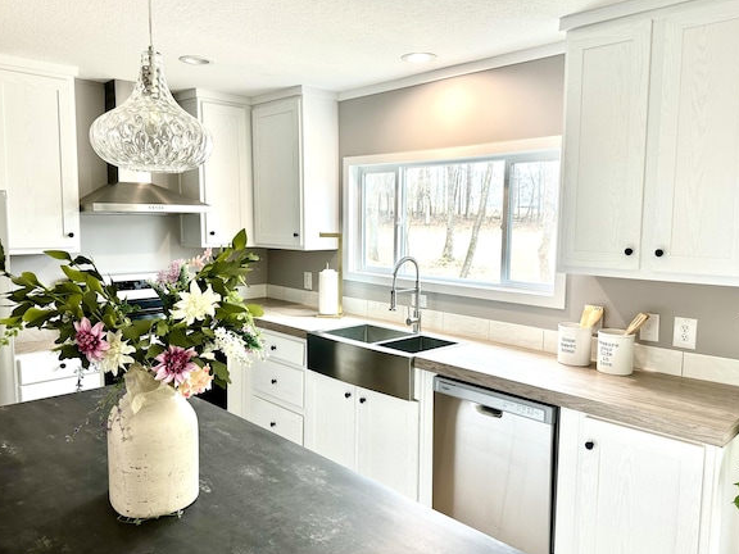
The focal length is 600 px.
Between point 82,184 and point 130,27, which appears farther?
point 82,184

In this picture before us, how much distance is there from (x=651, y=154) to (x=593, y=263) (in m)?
0.46

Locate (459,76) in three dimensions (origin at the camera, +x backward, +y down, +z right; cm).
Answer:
(-320, -107, 48)

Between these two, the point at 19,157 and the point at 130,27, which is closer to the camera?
the point at 130,27

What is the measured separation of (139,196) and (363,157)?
137cm

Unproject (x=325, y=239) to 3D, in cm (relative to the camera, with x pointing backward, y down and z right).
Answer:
(-390, -25, -29)

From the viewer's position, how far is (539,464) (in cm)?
226

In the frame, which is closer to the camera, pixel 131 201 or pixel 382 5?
pixel 382 5

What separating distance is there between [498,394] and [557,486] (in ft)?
1.30

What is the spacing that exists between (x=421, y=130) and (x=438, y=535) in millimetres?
2564

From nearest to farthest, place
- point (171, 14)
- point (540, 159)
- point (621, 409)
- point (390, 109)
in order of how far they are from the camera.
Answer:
point (621, 409), point (171, 14), point (540, 159), point (390, 109)

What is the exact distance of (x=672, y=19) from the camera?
2111mm

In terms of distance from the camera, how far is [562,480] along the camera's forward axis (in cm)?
220

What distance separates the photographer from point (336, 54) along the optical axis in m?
2.97

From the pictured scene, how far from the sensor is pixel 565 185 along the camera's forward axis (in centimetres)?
245

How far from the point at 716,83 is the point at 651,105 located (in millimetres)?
218

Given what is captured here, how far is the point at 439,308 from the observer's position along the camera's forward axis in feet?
11.2

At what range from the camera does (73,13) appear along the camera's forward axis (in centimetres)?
237

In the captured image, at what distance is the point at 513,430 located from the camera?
7.65ft

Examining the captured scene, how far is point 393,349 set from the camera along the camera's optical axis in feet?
9.71

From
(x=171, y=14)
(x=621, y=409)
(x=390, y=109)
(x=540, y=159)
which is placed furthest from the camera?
(x=390, y=109)

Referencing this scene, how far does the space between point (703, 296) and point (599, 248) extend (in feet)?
1.49

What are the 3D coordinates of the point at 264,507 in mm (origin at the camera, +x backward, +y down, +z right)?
(-1362, 528, -240)
